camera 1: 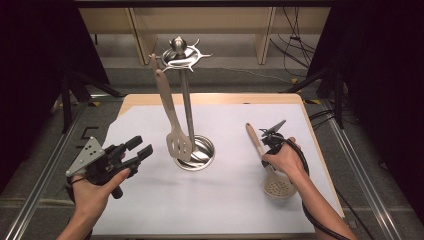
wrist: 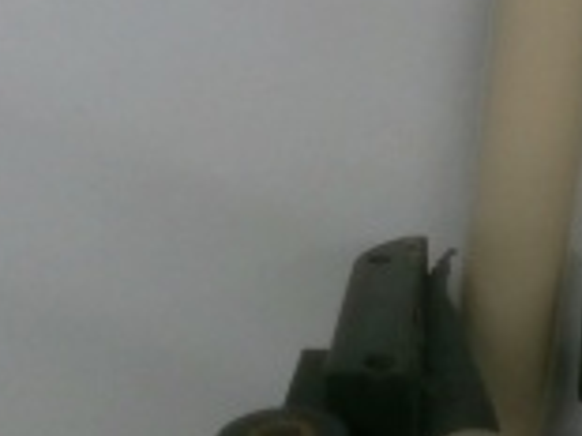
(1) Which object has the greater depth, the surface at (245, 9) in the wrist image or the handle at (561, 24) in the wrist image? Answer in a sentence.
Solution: Between the surface at (245, 9) in the wrist image and the handle at (561, 24) in the wrist image, the object deeper in the scene is the surface at (245, 9) in the wrist image.
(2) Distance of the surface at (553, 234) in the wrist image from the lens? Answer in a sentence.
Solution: From the lens, the surface at (553, 234) in the wrist image is about 8.9 centimetres away.
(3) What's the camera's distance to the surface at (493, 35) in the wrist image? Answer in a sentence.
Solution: The distance from the camera to the surface at (493, 35) in the wrist image is 10.9 centimetres.
